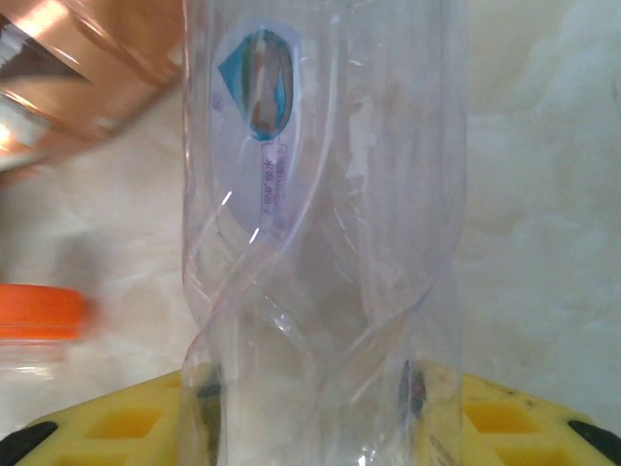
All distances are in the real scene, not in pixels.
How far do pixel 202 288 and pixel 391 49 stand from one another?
0.110 m

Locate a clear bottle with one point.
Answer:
[319,243]

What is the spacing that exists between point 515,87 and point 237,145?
98 millimetres

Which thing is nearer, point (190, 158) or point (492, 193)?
point (492, 193)

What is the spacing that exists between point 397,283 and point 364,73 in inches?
2.99

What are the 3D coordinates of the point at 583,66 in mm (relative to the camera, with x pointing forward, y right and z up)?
(123, 89, 55)

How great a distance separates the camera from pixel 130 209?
14.9 centimetres

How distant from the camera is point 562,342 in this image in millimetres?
112

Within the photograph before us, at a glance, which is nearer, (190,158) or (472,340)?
(472,340)

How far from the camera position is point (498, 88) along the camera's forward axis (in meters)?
0.127

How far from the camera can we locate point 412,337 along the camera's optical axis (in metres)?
0.121

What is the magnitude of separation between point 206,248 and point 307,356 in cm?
5.3

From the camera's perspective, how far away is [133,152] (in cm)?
15.2

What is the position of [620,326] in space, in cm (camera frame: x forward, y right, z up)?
(11.0, 9.0, -2.6)

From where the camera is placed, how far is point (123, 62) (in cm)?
10.4

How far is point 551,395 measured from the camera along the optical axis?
4.35 inches

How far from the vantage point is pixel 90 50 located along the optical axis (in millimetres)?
99
